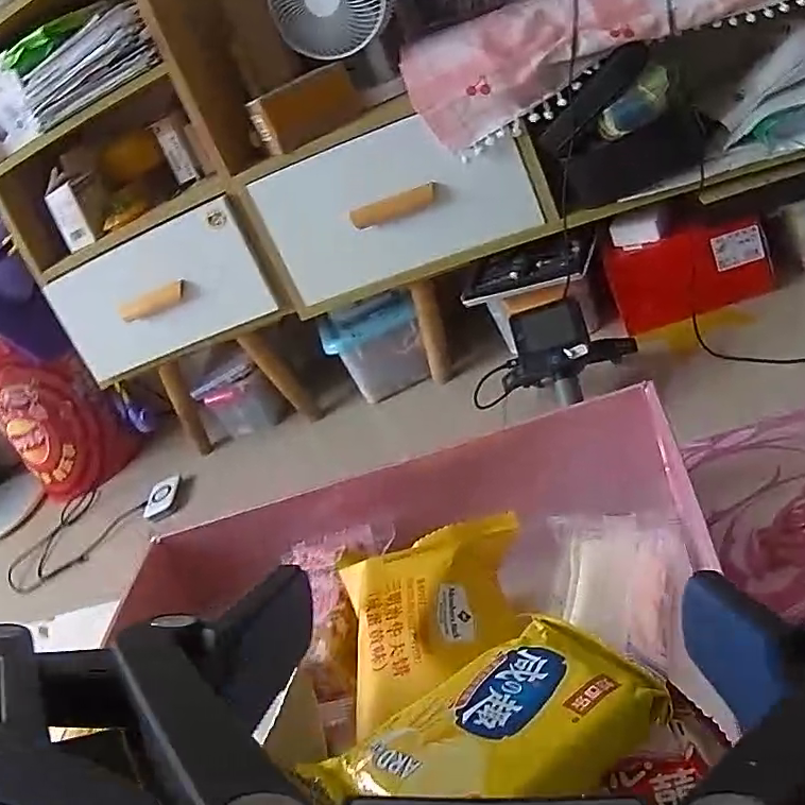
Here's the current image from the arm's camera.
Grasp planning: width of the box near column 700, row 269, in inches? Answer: 5.0 inches
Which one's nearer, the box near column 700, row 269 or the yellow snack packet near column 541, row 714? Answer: the yellow snack packet
